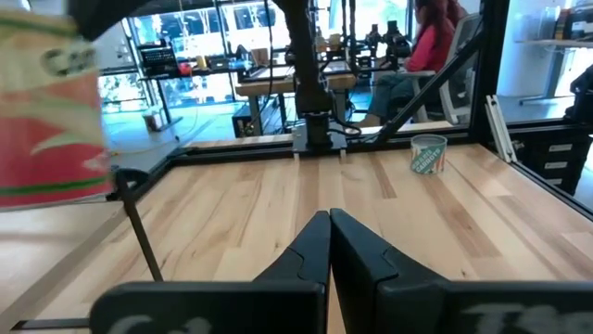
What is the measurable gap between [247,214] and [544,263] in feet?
1.32

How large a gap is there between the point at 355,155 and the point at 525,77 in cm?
379.4

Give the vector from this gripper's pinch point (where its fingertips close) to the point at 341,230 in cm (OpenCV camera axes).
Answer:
(0.2, -0.2, -2.3)

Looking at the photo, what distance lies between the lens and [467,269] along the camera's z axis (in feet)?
1.13

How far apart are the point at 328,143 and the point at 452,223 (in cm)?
34.7

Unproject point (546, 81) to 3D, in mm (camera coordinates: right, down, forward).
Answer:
(2769, -996, 3331)

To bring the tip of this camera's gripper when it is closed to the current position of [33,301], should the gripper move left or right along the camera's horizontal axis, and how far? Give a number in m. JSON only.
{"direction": "left", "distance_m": 0.166}

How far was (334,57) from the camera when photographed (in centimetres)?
228.4

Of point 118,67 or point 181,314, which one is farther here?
point 118,67

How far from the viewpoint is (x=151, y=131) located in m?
3.88

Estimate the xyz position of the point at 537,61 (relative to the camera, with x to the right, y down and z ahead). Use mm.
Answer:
(2646, -1201, 3294)

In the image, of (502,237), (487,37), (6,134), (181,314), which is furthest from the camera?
(487,37)

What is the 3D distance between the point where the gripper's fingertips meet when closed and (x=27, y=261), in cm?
21.7

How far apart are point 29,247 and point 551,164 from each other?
2.945 ft

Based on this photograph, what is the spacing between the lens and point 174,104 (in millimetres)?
3967

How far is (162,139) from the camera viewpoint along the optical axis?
3527 mm

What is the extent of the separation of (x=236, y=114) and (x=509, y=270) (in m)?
2.59

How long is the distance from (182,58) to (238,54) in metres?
0.70

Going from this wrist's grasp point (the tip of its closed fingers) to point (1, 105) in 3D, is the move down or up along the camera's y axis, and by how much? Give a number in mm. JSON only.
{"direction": "up", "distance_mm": 58}

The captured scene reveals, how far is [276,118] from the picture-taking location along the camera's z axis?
2880 mm

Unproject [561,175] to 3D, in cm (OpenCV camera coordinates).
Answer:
(60.3, 1.3, 68.2)

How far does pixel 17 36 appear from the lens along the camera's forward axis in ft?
0.63

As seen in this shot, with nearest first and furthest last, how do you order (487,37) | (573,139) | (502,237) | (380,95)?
1. (502,237)
2. (487,37)
3. (573,139)
4. (380,95)

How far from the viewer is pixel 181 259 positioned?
0.41 m

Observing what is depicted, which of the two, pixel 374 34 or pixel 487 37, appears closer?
pixel 487 37

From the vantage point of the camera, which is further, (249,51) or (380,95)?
(249,51)

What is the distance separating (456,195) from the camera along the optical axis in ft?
1.62
